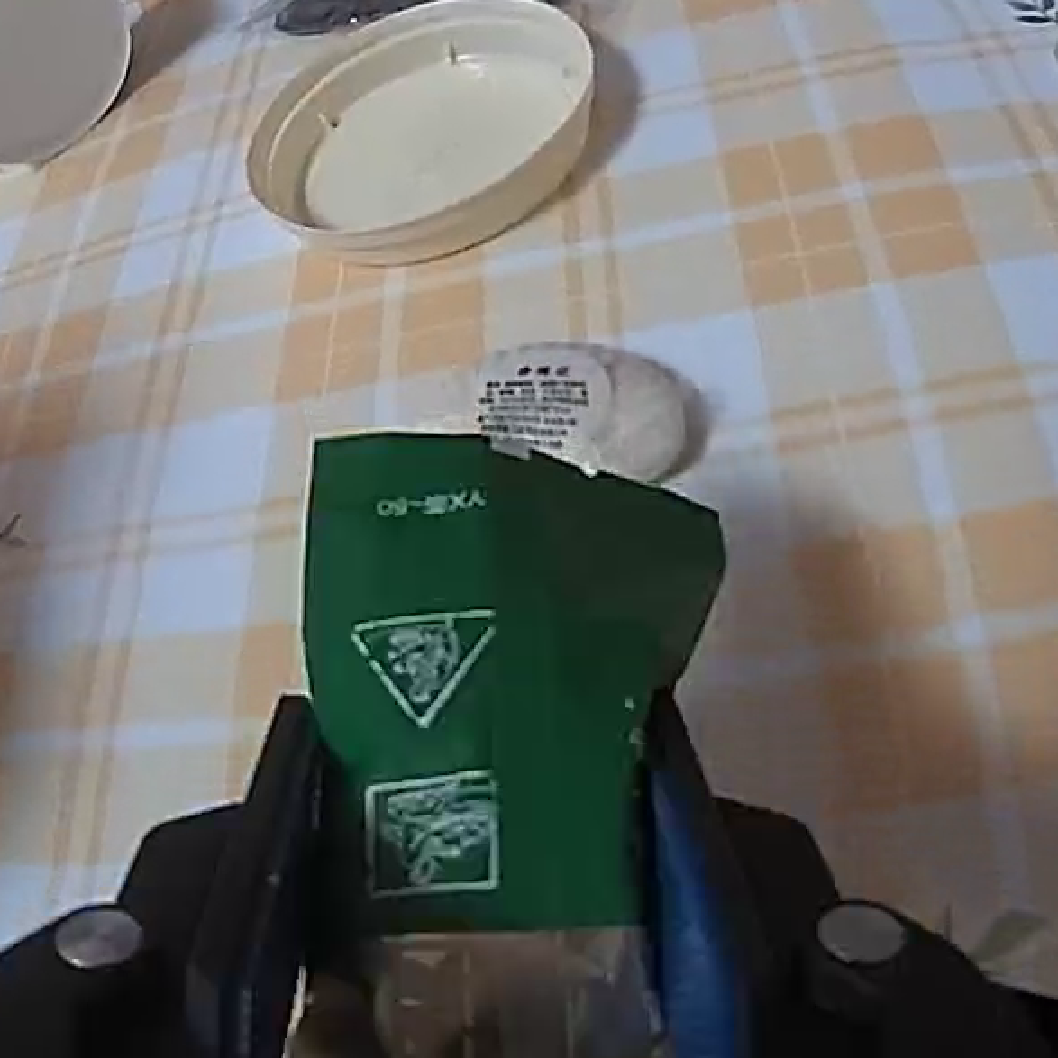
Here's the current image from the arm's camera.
(1) Considering only the image's vertical axis, to reach the green packet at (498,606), which way does the lid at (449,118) need to move?
Solution: Down.
(2) Camera-relative depth: does the lid move closer or farther to get to the green packet?
Solution: Closer.
(3) Hey, can you tell me if the green packet is wider than 80 millimeters? (yes/no)
Solution: No.
